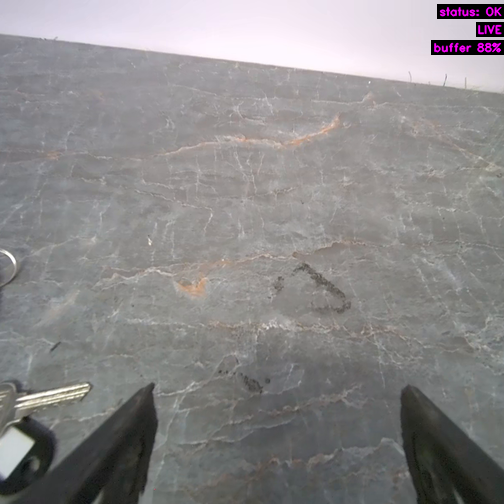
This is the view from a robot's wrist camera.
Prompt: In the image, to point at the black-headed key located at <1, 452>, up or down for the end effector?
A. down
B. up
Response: A. down

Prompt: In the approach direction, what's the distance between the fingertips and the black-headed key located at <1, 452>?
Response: 1.4 cm.

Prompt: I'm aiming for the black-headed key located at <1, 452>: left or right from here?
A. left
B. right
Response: A. left

